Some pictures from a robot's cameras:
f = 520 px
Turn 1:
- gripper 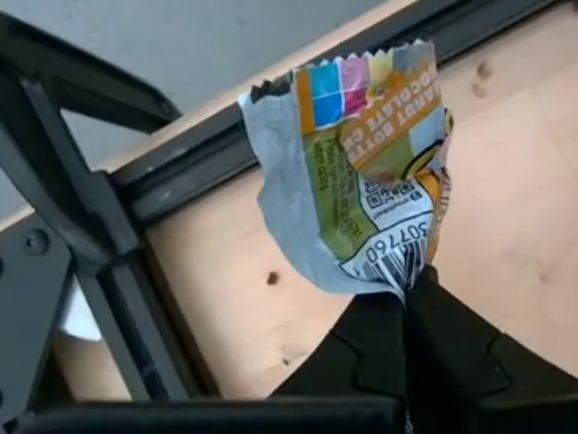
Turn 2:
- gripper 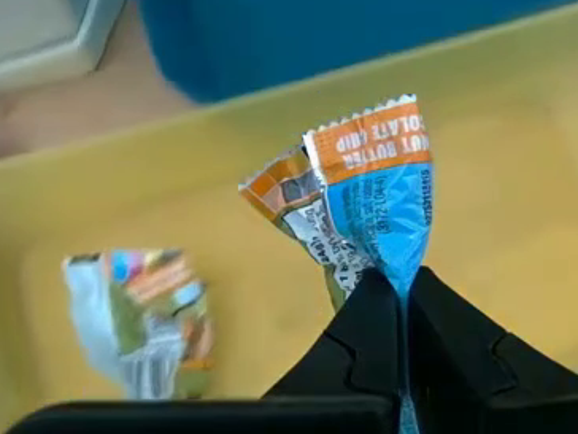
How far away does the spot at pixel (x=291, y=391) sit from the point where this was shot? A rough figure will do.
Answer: The spot at pixel (x=291, y=391) sits about 61 mm away.
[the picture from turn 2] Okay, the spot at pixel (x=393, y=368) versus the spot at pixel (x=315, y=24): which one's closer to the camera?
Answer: The closer one is the spot at pixel (x=393, y=368).
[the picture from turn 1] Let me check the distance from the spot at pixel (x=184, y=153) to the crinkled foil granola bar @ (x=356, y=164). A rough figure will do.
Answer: I get 96 mm.
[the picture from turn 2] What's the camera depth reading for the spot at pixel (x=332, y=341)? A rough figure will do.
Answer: 73 mm, roughly.
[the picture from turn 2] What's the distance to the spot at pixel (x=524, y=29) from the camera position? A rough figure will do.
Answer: That's 155 mm.
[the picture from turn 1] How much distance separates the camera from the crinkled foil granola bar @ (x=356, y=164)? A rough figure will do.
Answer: The depth is 93 mm.
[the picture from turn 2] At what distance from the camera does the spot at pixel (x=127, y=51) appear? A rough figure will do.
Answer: Approximately 225 mm.
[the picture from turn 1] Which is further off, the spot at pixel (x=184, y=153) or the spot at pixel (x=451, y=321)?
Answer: Probably the spot at pixel (x=184, y=153).
